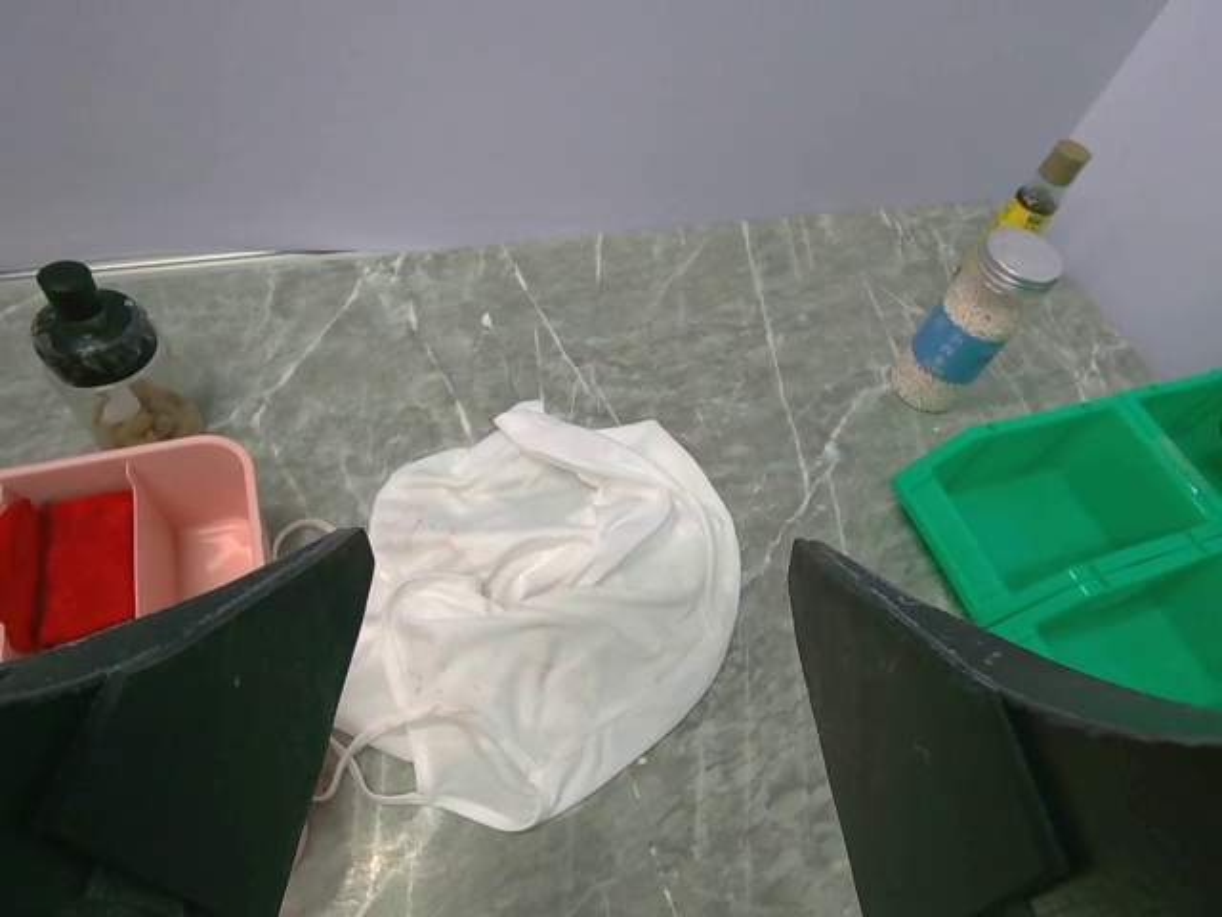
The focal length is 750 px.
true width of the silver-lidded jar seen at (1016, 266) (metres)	0.055
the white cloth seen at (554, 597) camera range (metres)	0.457
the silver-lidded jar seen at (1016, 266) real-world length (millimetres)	156
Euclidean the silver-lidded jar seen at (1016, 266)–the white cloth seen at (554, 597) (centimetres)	38.4
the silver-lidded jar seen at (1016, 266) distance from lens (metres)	0.509
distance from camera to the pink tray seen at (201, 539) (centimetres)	46.7
